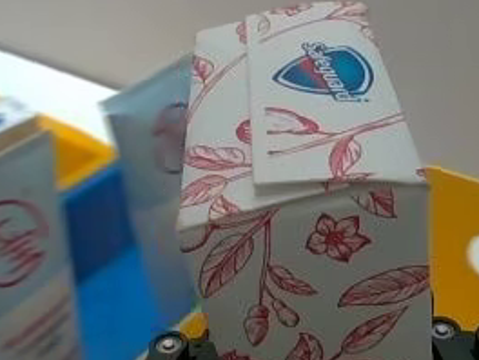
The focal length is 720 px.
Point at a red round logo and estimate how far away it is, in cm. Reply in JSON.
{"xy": [11, 231], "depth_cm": 29.5}
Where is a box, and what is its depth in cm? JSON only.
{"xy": [305, 191], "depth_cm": 10.3}
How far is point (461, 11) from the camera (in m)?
0.454
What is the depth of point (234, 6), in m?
0.567
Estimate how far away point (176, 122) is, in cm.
35.7
